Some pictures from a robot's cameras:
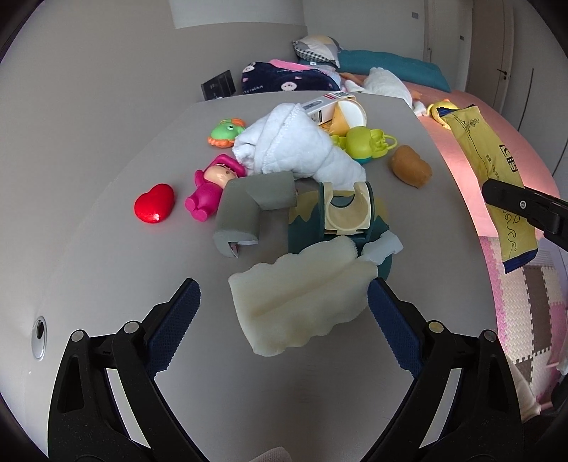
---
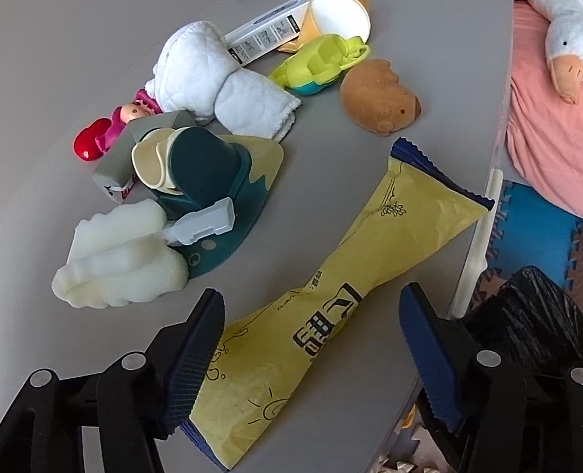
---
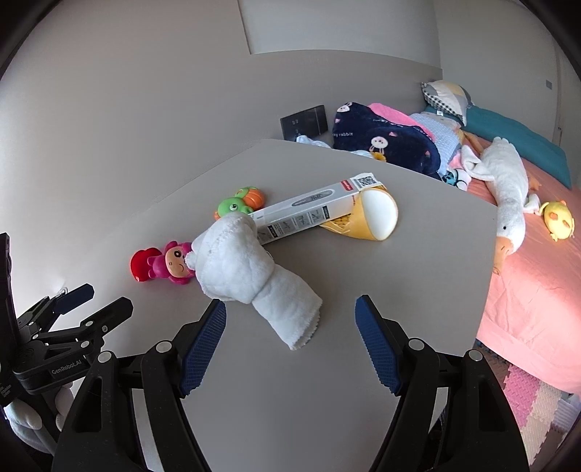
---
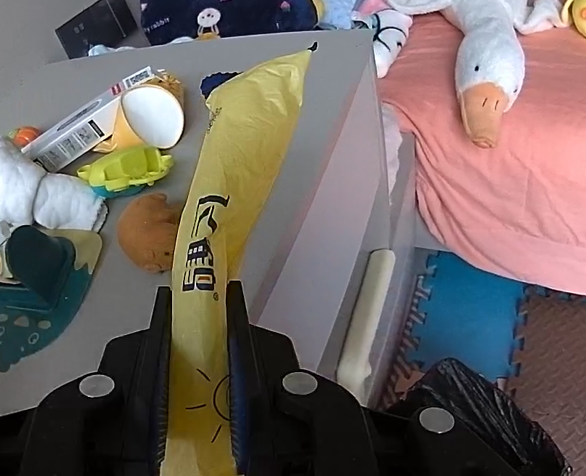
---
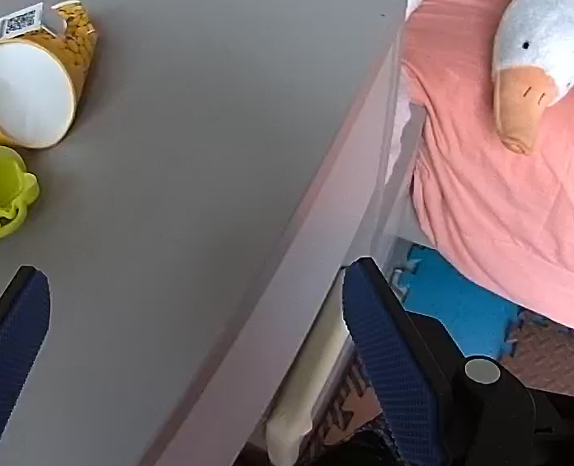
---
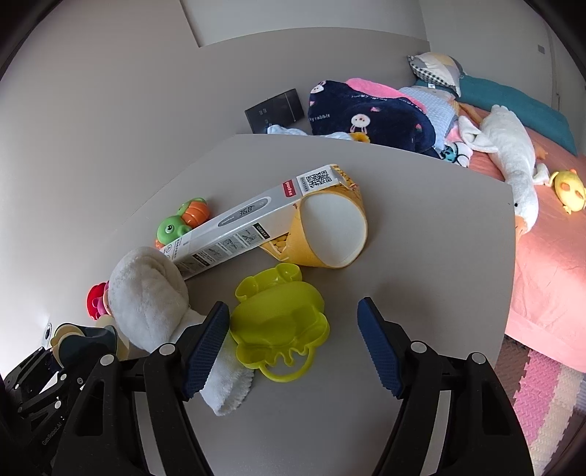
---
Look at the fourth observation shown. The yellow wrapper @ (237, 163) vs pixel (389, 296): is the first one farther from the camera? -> Nope
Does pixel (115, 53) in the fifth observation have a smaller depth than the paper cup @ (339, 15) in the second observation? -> Nope
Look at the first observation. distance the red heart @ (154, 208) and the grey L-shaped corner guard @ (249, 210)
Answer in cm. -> Approximately 10.4 centimetres
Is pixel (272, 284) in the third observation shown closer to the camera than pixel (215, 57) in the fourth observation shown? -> Yep
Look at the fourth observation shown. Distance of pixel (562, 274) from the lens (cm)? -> Approximately 87.1 centimetres
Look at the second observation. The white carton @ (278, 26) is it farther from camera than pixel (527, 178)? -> Nope
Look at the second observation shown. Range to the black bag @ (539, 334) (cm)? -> Approximately 58.8 centimetres
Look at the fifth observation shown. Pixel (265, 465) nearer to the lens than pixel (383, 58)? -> Nope
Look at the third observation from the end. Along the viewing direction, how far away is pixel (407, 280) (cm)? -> Approximately 92.1 centimetres
